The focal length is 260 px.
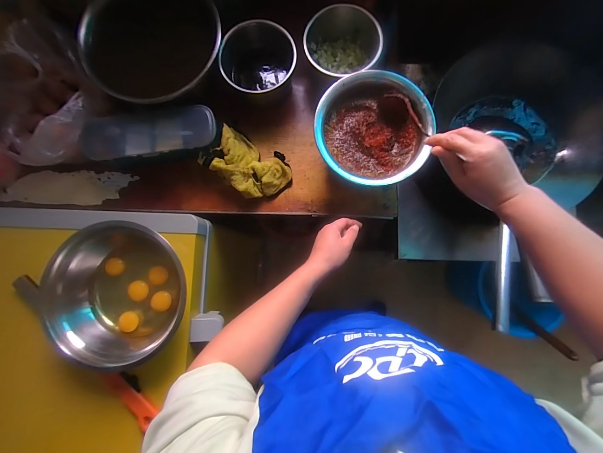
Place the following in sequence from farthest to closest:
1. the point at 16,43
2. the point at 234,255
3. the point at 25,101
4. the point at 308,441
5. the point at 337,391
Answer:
the point at 234,255 → the point at 25,101 → the point at 16,43 → the point at 337,391 → the point at 308,441

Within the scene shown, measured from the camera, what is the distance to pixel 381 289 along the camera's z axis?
4.228 ft

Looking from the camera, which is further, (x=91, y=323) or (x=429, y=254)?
(x=429, y=254)

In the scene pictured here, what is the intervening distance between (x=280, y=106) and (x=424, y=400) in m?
0.594

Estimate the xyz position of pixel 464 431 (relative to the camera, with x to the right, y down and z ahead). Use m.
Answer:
(0.111, 0.140, 0.179)

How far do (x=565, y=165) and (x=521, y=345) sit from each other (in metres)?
0.823

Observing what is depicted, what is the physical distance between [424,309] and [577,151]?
2.867 ft

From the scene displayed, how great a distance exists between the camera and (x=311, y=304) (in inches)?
49.83

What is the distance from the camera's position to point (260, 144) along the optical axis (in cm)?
57.8

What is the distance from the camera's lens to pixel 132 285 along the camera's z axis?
1.606 feet

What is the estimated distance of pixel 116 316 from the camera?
1.629 feet

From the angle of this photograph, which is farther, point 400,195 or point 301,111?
point 400,195

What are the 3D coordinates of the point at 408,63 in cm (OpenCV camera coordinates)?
(28.8, -43.7, 69.9)

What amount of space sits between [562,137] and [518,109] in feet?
0.373

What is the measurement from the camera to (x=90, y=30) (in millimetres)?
474

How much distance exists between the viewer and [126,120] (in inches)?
20.05

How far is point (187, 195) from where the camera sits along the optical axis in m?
0.566

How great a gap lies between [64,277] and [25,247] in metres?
0.511

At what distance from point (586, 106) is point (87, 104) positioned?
1.008m

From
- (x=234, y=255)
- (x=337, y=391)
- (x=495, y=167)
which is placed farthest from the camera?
(x=234, y=255)

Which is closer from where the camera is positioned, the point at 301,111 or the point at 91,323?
the point at 91,323

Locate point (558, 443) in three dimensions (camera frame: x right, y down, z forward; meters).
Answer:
(0.186, 0.158, 0.189)

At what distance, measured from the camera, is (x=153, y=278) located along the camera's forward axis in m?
0.489
